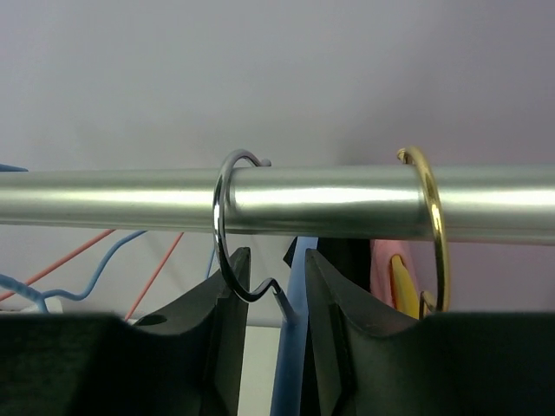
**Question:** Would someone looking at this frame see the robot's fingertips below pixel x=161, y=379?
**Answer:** No.

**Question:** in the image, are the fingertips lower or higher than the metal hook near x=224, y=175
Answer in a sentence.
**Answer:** In the image, the fingertips appear lower than the metal hook near x=224, y=175.

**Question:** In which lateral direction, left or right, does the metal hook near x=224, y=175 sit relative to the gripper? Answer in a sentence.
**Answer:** In the photo, the metal hook near x=224, y=175 is found to the left of the gripper.

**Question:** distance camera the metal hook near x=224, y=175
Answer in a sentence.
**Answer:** Judging by eye, the metal hook near x=224, y=175 is 96 millimeters from the camera.

